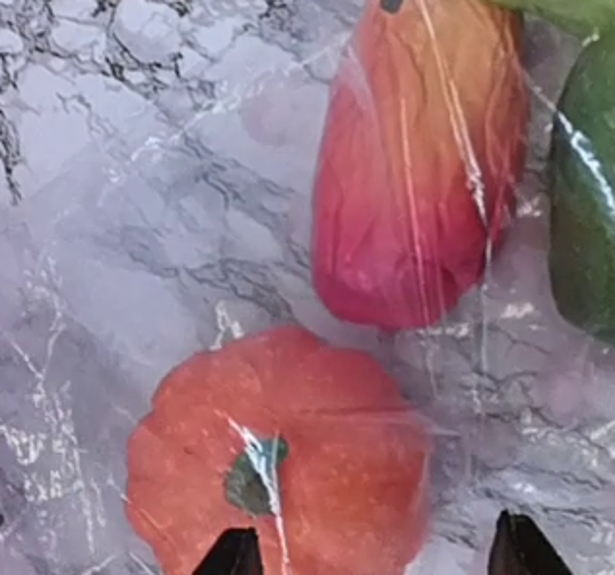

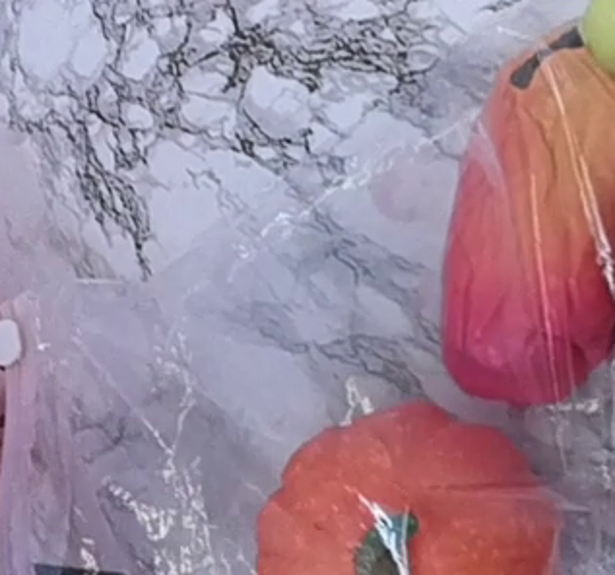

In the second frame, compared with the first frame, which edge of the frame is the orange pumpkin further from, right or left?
left
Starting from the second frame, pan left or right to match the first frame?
right
